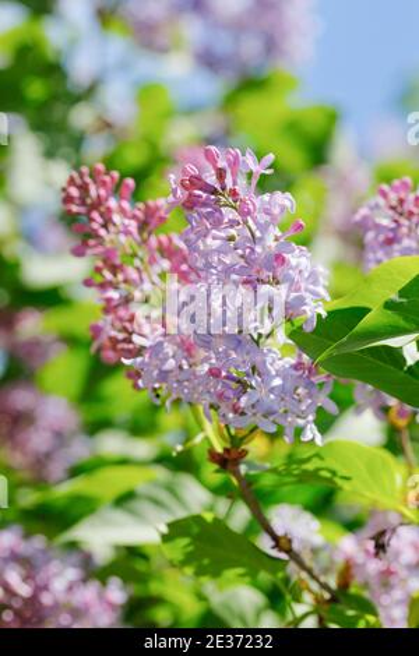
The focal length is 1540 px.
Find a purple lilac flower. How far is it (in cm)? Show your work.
Pixel: (204, 261)
Opposite edges: (101, 166), (302, 437)
Span in pixels = sqrt((302 - 101)^2 + (437 - 166)^2) = 337 px
True span: about 10.3 cm
Distance = focal length * true span / span in pixels = 1540 * 10.3 / 337 = 47.1 cm
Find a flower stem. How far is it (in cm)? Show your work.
Pixel: (271, 532)
Opposite edges: (229, 466), (331, 600)
Span in pixels = sqrt((331 - 229)^2 + (600 - 466)^2) = 168 px
True span: about 5.6 cm
Distance = focal length * true span / span in pixels = 1540 * 5.6 / 168 = 51.3 cm
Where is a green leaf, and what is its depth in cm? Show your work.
Pixel: (141, 512)
Opposite edges: (60, 540), (203, 487)
Span in pixels = sqrt((203 - 60)^2 + (540 - 487)^2) = 153 px
True span: about 6.3 cm
Distance = focal length * true span / span in pixels = 1540 * 6.3 / 153 = 63.4 cm
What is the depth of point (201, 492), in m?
0.66
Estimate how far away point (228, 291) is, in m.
0.46
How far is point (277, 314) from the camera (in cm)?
46.1
